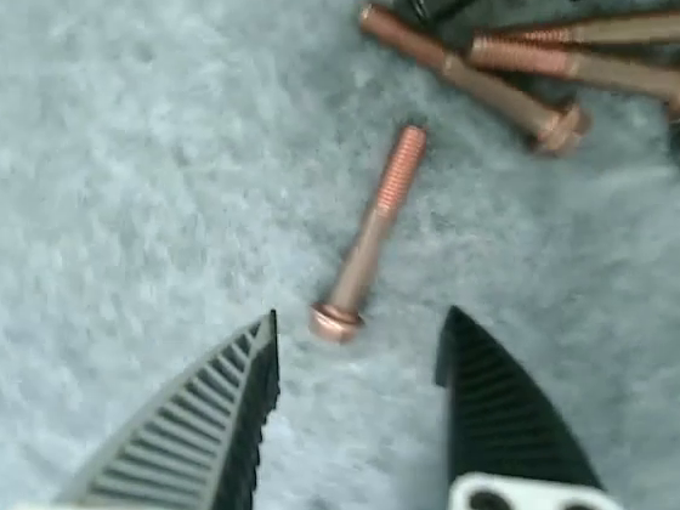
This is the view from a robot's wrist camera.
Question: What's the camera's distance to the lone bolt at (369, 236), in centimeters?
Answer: Looks like 18.5 cm.

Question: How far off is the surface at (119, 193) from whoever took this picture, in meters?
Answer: The depth is 0.189 m.

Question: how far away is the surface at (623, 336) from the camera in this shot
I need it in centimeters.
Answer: The depth is 18.9 cm.

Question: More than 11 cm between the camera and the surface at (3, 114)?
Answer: Yep.

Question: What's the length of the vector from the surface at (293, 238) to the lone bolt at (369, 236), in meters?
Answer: I get 0.027 m.

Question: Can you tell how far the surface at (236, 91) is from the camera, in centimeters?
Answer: I'd estimate 18.0 cm.

